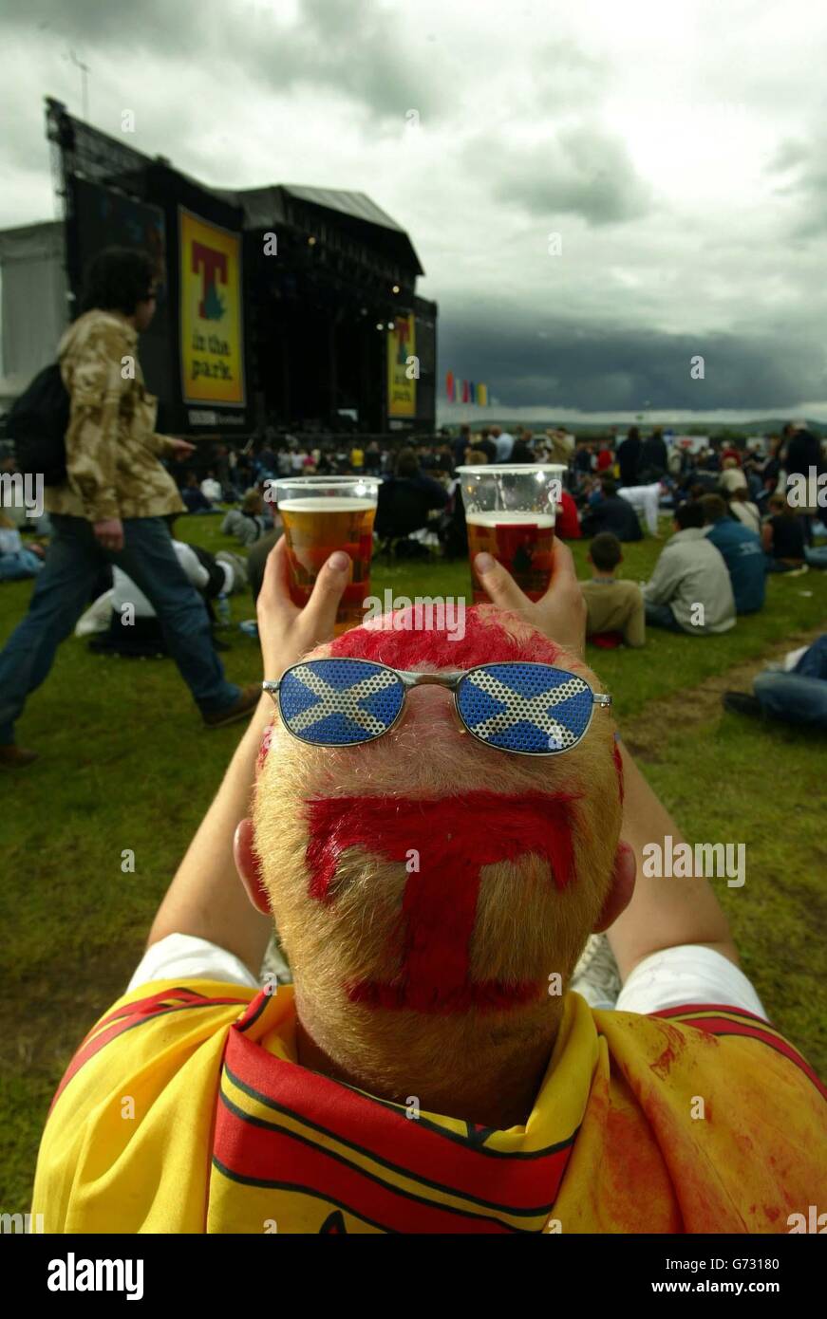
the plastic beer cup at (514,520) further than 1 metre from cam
no
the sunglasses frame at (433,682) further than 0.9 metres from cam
no
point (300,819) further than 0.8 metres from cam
no
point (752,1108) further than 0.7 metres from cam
no
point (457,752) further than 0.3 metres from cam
yes
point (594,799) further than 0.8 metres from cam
no
